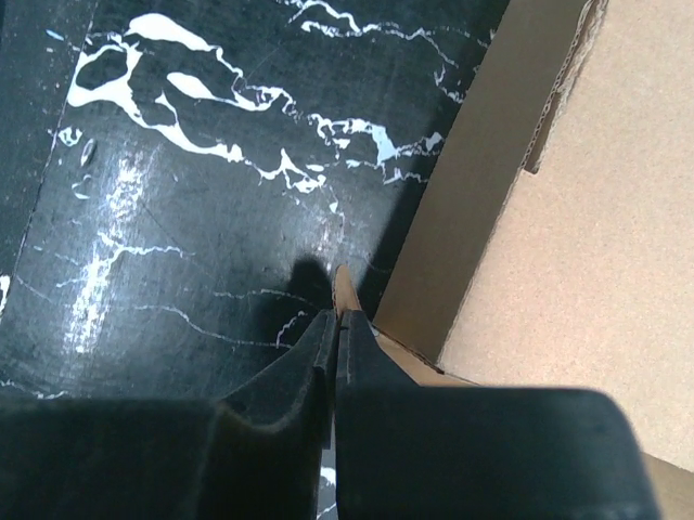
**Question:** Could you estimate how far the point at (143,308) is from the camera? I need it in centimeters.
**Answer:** Roughly 16.7 centimeters.

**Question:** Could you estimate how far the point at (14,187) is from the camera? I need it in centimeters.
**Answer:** Roughly 16.3 centimeters.

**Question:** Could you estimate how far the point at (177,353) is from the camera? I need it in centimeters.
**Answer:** Roughly 17.1 centimeters.

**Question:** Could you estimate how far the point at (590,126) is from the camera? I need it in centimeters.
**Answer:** Roughly 13.3 centimeters.

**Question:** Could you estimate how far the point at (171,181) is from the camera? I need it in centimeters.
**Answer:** Roughly 16.7 centimeters.

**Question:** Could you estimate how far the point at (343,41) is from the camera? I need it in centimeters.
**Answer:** Roughly 17.7 centimeters.

